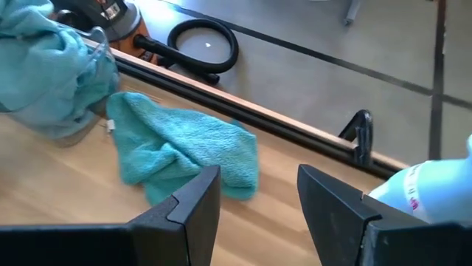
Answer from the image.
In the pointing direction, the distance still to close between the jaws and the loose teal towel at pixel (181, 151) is 21.3 cm.
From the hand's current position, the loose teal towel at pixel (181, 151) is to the left.
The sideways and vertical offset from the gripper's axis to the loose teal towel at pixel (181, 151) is 9.5 cm to the left and 8.7 cm down.
